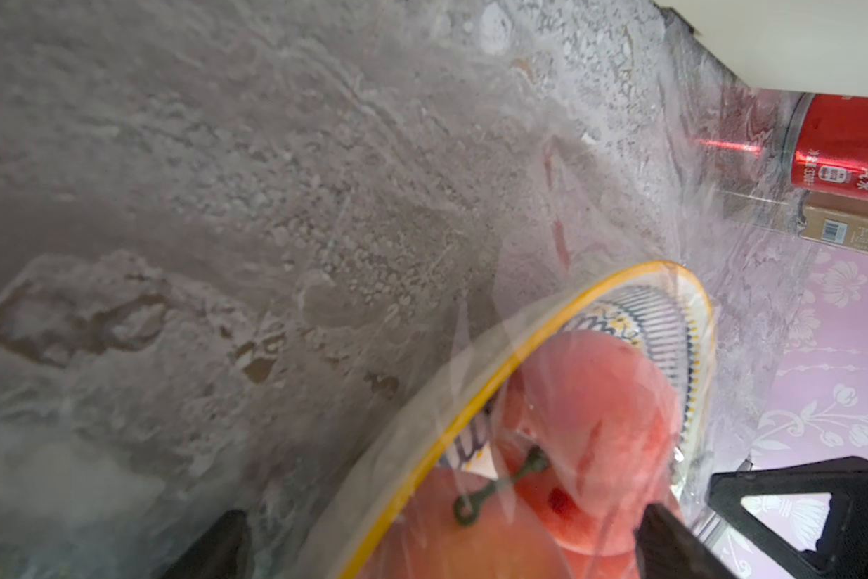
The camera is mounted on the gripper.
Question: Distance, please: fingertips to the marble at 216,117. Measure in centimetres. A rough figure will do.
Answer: 8 centimetres

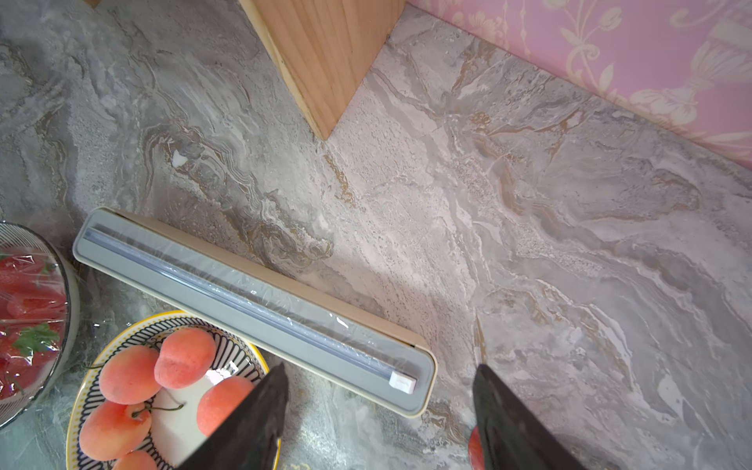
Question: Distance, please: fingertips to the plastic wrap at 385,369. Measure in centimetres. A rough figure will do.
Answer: 14 centimetres

